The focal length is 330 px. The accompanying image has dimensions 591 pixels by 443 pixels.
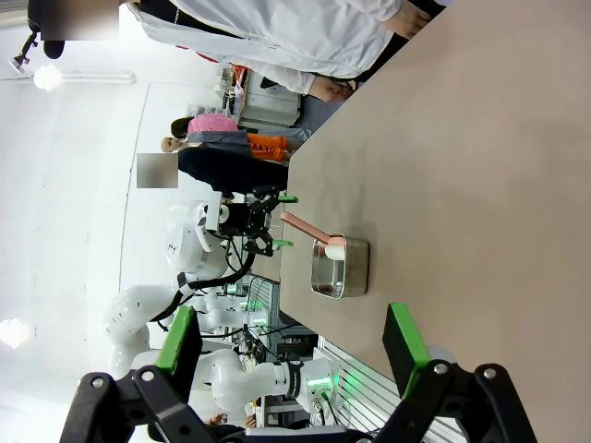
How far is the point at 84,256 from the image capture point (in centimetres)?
431.6

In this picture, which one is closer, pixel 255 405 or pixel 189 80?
pixel 255 405

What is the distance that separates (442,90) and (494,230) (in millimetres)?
235

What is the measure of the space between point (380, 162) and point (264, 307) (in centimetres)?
183.1

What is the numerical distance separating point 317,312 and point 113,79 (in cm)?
550.6

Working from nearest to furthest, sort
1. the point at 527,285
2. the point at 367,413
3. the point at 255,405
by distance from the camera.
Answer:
the point at 527,285, the point at 367,413, the point at 255,405

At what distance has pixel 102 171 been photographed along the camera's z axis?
14.861ft

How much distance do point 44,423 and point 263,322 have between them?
434.9cm

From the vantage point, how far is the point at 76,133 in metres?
4.426

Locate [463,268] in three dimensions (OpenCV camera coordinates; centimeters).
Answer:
(21.3, 5.2, 39.2)

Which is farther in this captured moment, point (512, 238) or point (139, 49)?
point (139, 49)

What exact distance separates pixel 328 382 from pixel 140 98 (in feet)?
17.510

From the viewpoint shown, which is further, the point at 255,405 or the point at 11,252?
the point at 11,252

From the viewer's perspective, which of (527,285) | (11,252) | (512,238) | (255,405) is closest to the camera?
(527,285)

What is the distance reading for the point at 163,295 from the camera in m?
0.755

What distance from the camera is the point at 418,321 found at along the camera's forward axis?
1.521 feet

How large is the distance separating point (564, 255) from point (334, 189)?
2.023 feet

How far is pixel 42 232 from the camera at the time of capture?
412.0 centimetres

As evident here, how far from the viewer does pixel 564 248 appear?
0.249m

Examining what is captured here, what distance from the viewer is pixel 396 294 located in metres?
0.530

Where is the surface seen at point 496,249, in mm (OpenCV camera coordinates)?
(230, 25, 340)

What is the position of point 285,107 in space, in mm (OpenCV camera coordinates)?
(-157, -1775, 4745)

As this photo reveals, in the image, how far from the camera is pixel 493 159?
0.353 m
